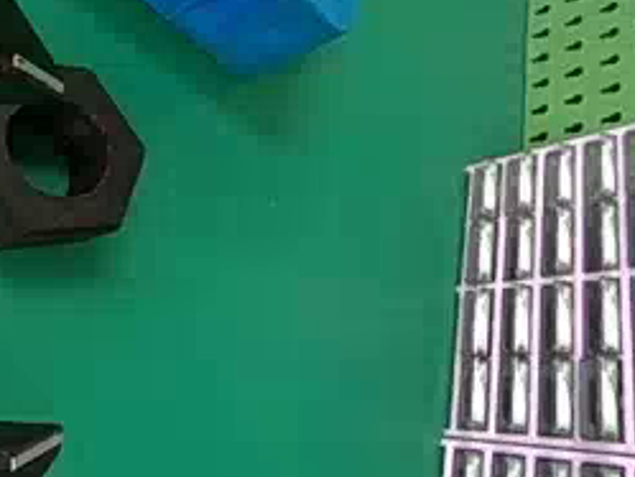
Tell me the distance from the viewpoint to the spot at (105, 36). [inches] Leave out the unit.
13.9
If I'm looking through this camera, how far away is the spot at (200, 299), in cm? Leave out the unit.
37.5
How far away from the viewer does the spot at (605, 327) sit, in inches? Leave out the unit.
20.0
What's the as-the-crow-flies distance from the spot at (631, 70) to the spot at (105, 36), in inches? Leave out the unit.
28.1
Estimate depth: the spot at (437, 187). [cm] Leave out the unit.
63.6
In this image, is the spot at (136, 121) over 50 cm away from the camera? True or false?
false
